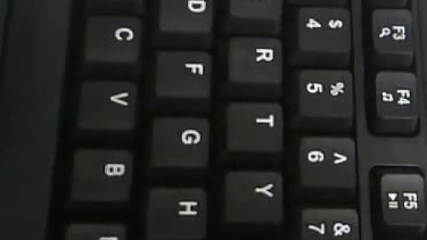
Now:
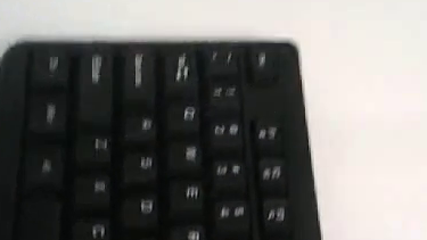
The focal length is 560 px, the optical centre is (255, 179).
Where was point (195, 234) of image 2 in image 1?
[265, 51]
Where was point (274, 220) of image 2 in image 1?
[386, 38]
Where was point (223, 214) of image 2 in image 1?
[309, 24]
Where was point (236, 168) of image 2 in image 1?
out of view
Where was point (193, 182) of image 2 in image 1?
out of view
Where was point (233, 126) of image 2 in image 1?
out of view
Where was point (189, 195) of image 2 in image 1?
out of view
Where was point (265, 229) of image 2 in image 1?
[372, 50]
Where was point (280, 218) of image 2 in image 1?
[395, 37]
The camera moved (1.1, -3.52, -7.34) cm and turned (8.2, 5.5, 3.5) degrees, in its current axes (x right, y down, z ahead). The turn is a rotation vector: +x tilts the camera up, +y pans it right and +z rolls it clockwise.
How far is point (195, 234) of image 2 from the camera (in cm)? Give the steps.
Match in image 1: (265, 51)
Lens distortion: small
Corrected for the turn = (265, 51) rotated by (-8.2, -5.5, -3.5) degrees = (206, 134)
Parallax in y = 134 - 234 = -100 px
Pixels from centre = 134 - 179 = -45 px
Depth = (focal length · move down - pixels from centre · move ahead) / parallax = (560 · (-3.52) - (-45) · (-7.34)) / (-100) = (-1971.2 - 330.3) / (-100) = -2301.5 / (-100) = 23.0 cm
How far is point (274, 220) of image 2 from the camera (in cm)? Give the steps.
Match in image 1: (386, 38)
Lens distortion: small
Corrected for the turn = (386, 38) rotated by (-8.2, -5.5, -3.5) degrees = (322, 117)
Parallax in y = 117 - 220 = -103 px
Pixels from centre = 117 - 179 = -62 px
Depth = (focal length · move down - pixels from centre · move ahead) / parallax = (560 · (-3.52) - (-62) · (-7.34)) / (-103) = (-1971.2 - 455.08) / (-103) = -2426.28 / (-103) = 23.6 cm
